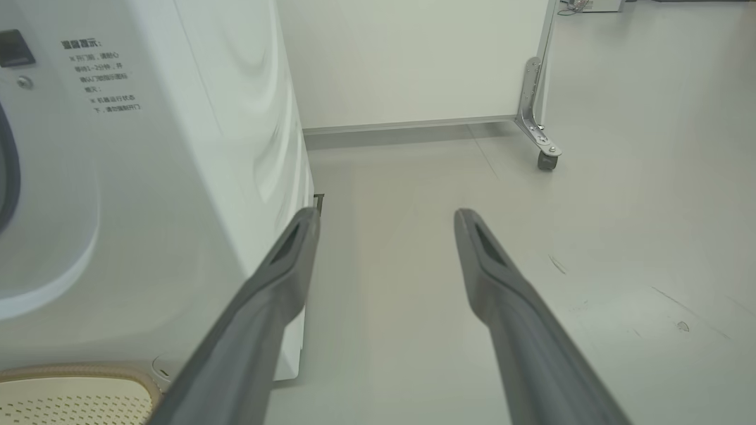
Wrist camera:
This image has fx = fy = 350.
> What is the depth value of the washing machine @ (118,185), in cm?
25.3 centimeters.
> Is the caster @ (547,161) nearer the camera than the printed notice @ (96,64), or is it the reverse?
The printed notice.
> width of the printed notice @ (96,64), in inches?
1.3 inches.
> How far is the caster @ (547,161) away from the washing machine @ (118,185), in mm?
911 millimeters.
